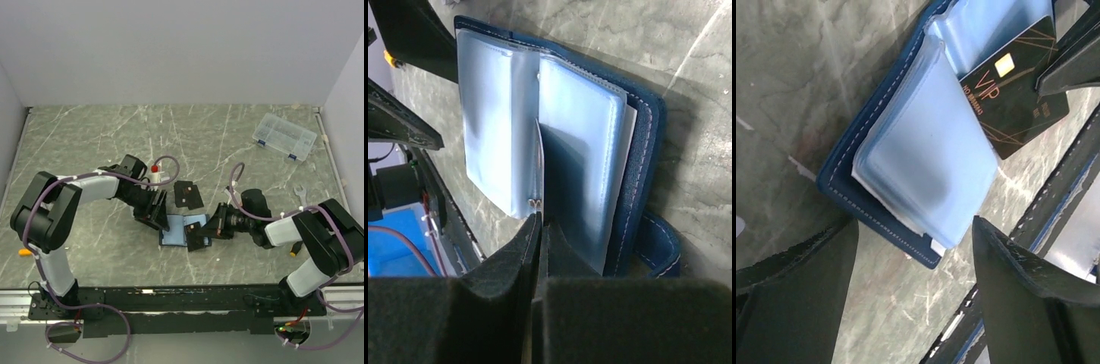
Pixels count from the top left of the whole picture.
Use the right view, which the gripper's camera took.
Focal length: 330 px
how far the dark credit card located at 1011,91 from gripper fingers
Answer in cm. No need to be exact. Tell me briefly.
Close to 9 cm.
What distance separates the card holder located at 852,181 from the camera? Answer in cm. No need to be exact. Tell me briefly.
I'd estimate 12 cm.
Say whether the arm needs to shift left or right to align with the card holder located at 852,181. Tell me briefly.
Easy: left.
